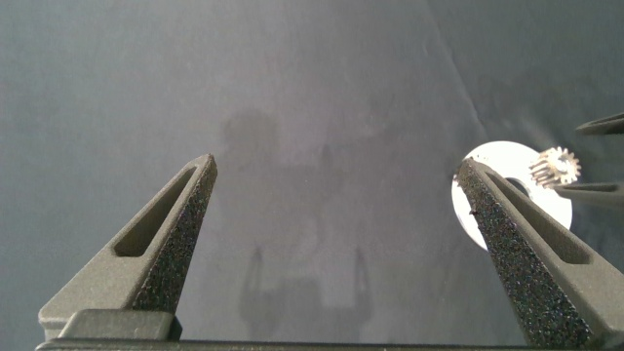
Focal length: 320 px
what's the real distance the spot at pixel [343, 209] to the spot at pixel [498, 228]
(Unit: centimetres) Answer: 26 cm
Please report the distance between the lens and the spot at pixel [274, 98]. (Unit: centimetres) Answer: 38 cm
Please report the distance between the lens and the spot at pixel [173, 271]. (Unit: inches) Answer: 3 in
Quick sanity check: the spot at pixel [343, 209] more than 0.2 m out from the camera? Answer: yes
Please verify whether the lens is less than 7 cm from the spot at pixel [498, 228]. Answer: no
